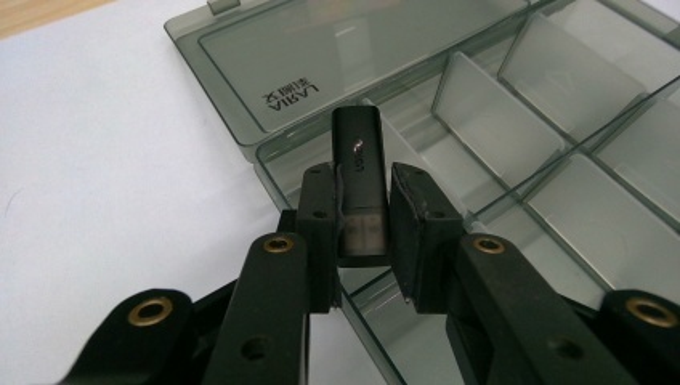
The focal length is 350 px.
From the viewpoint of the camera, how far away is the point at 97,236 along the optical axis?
0.519ft

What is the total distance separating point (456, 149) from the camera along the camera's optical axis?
0.576 feet

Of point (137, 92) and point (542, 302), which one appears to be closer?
point (542, 302)

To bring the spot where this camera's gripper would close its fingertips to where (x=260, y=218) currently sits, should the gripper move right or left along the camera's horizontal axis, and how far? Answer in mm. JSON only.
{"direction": "left", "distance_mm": 47}

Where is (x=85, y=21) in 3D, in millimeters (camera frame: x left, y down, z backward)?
(167, -112, -226)

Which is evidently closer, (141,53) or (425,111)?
(425,111)

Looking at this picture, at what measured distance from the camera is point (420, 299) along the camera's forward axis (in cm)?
8.5

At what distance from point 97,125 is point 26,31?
104 millimetres

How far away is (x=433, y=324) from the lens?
13.8 cm

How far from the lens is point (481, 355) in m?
0.066

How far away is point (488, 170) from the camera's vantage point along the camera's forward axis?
0.169 meters

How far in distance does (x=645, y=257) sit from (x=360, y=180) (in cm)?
10.6

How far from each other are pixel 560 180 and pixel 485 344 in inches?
3.76

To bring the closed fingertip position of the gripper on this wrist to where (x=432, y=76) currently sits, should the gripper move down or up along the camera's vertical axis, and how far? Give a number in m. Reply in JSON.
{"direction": "up", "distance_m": 0.056}

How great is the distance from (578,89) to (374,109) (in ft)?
0.364

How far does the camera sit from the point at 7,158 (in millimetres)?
178

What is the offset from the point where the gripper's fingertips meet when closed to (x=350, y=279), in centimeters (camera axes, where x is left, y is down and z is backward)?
(0.6, 3.4, -3.3)

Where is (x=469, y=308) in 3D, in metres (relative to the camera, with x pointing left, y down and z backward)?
(-0.026, 0.024, -0.071)

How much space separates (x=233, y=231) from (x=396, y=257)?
90 millimetres

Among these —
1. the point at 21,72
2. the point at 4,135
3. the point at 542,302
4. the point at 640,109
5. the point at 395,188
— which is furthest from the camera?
the point at 21,72

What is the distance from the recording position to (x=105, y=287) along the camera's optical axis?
14.8cm

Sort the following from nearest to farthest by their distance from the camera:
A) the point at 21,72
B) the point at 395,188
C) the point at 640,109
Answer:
the point at 395,188 → the point at 640,109 → the point at 21,72

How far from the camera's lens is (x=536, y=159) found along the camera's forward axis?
0.140 m

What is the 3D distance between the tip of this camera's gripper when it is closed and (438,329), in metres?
0.065

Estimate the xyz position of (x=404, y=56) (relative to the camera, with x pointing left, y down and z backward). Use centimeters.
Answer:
(-3.8, -7.9, -20.3)

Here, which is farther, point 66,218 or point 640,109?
point 66,218

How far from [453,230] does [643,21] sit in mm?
174
